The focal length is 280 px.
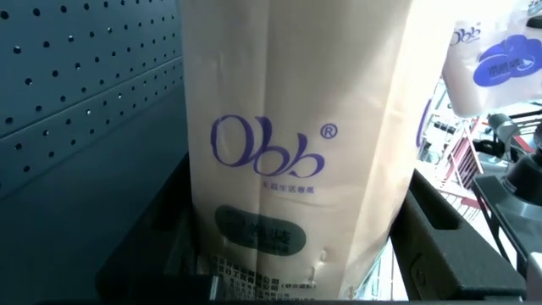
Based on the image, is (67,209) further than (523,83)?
No

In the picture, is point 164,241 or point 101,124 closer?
point 164,241

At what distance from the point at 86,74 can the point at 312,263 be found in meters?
0.318

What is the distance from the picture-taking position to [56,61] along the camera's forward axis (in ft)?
0.838

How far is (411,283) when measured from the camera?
86 mm

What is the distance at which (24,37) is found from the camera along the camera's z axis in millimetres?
229

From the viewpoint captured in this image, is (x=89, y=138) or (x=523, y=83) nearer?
(x=89, y=138)

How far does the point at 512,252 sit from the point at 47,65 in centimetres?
68.1

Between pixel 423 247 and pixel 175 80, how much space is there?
0.460 m

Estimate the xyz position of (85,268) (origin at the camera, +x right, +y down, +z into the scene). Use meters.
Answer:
(-0.140, 0.085, 0.208)

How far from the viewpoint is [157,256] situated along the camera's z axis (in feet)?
0.233

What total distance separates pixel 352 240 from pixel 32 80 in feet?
0.961

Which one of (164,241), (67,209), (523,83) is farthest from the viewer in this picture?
(523,83)

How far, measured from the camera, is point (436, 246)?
7.4cm

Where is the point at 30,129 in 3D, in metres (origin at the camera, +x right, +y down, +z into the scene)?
(-0.211, -0.024, 0.241)

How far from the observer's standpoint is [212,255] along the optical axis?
0.089 meters

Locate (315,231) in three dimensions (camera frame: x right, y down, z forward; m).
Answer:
(0.012, 0.020, 0.075)

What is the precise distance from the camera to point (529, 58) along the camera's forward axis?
39.9cm

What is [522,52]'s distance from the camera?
398mm

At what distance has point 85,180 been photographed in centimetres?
27.1

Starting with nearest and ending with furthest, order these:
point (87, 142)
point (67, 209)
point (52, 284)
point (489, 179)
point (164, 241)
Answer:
1. point (164, 241)
2. point (52, 284)
3. point (67, 209)
4. point (87, 142)
5. point (489, 179)

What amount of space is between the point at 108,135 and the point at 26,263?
0.165m

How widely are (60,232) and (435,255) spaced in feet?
0.884
